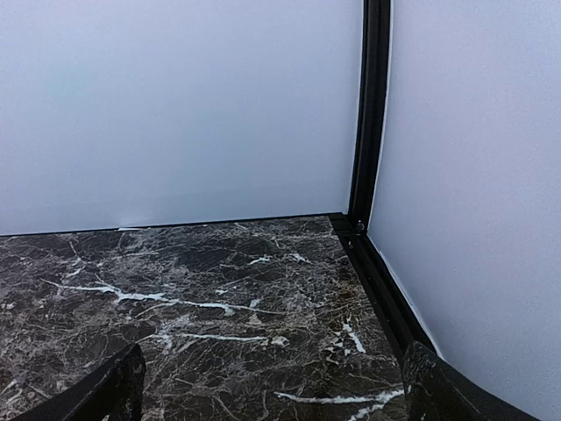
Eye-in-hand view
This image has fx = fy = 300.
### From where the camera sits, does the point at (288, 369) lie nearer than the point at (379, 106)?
yep

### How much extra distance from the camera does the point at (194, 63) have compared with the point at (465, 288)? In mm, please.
roughly 120 millimeters

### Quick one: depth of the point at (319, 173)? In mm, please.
roughly 472 millimeters

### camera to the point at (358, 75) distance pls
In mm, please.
roughly 402 millimeters

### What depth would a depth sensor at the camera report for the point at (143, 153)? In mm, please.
roughly 418 millimeters

